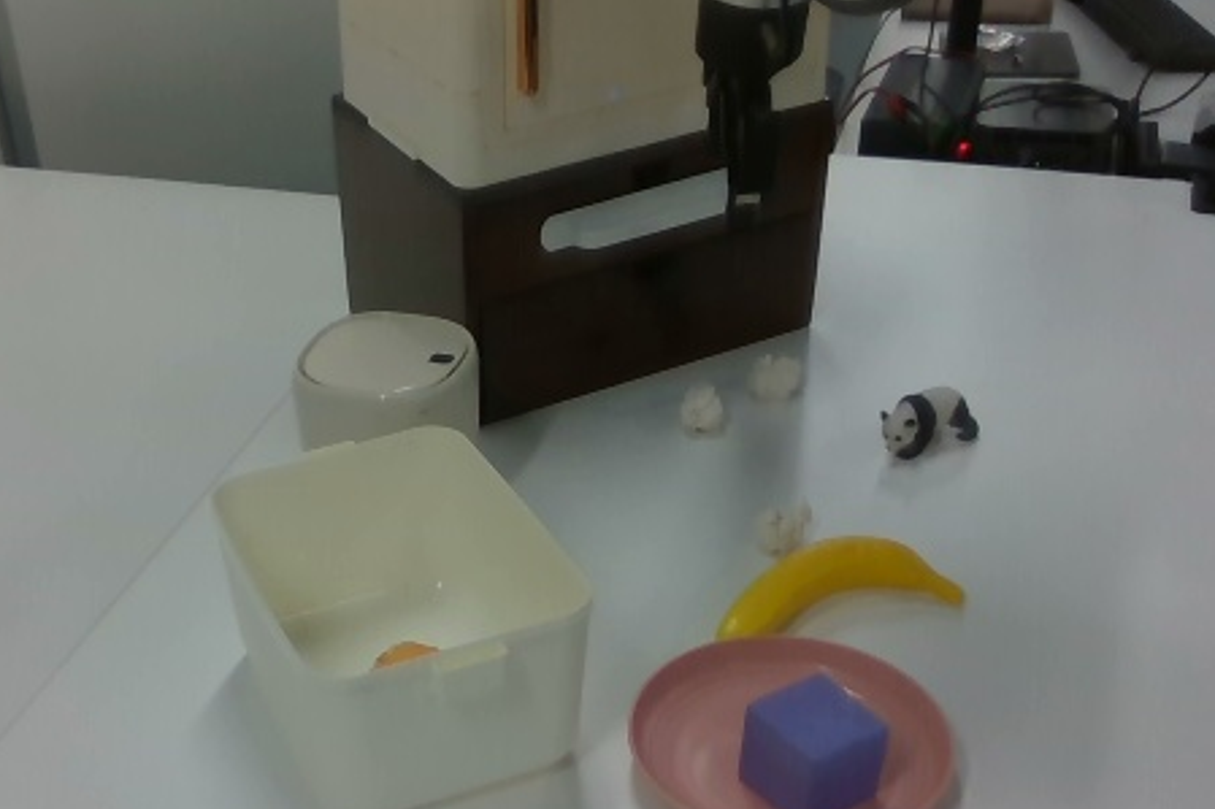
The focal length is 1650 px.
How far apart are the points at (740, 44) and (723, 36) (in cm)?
1.2
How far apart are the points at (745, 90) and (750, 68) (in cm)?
1.7
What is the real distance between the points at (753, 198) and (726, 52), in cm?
11.0
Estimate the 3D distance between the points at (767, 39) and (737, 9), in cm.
2.8
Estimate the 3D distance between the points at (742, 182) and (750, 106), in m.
0.051
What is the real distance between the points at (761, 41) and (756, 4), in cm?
3.3
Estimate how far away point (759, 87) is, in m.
1.139
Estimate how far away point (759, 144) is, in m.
1.143
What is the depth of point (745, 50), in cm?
111.8
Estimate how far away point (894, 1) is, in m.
0.959
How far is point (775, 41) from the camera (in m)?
1.114
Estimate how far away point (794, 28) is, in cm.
111.4
